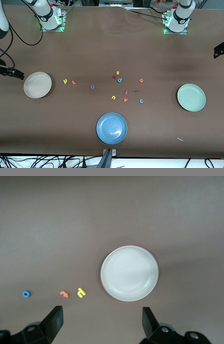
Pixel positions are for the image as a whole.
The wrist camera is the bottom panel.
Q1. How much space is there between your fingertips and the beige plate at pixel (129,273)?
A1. 330 mm

